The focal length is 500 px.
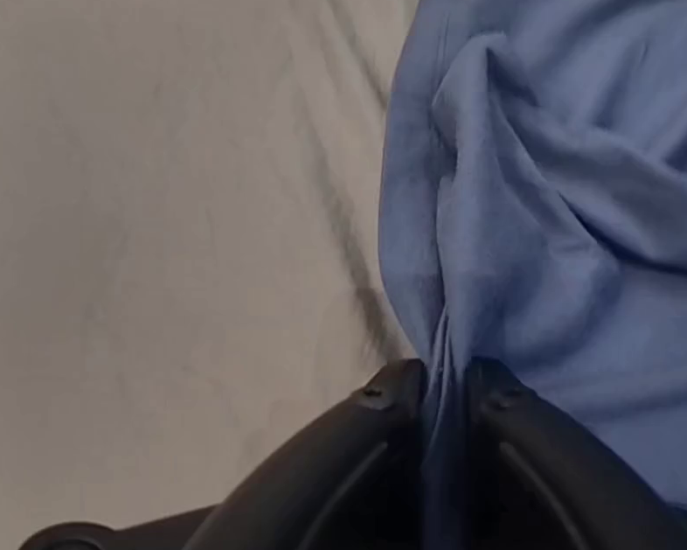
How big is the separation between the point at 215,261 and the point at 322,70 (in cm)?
10.9

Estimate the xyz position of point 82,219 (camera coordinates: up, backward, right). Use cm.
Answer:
(2.0, -22.9, -13.0)

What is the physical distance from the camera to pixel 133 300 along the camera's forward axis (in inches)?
8.10

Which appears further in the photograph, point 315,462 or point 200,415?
point 200,415

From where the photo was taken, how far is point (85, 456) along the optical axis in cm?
18.4

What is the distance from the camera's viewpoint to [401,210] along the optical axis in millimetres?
183

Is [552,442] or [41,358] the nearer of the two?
[552,442]

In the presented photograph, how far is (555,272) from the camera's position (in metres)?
0.158

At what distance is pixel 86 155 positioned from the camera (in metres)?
0.247

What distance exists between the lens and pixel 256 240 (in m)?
0.205

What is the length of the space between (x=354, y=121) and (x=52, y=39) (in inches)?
10.29

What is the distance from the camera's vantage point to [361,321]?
0.598ft

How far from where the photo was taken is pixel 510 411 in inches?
3.44

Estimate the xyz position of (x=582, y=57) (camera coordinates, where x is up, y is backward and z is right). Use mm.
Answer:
(97, -191, 108)

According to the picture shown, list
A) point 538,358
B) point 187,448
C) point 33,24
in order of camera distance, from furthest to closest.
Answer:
point 33,24 → point 187,448 → point 538,358

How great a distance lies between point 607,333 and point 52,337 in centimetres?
22.6

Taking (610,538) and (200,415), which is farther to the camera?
(200,415)

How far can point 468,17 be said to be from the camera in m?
0.212

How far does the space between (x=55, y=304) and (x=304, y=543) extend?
0.645ft

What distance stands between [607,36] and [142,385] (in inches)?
10.18

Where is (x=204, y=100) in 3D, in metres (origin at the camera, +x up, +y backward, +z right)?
(0.087, -0.244, -0.075)

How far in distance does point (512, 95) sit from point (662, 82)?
0.253 feet

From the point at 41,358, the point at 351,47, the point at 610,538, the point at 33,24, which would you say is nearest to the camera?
the point at 610,538
